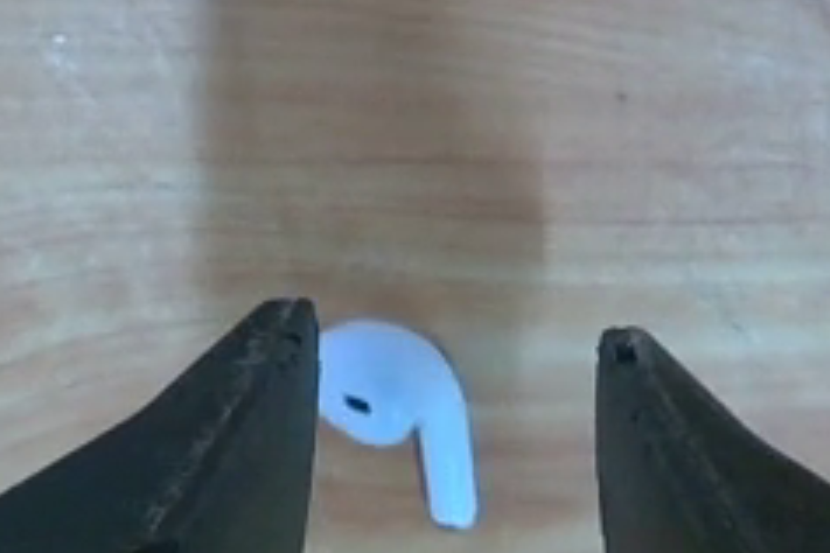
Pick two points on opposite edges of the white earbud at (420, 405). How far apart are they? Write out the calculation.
Actual size ~ 1.4 cm
Edges: (383, 445), (452, 371)
Apparent size = sqrt((452 - 383)**2 + (445 - 371)**2) = 101 px
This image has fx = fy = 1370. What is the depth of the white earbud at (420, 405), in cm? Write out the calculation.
Distance = focal length * actual size / apparent size = 1370 * 1.4 / 101 = 19.0 cm
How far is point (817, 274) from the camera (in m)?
0.17
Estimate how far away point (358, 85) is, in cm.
16.3
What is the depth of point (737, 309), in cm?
17.5
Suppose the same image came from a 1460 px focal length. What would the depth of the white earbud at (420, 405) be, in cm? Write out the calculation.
Distance = focal length * actual size / apparent size = 1460 * 1.4 / 101 = 20.2 cm
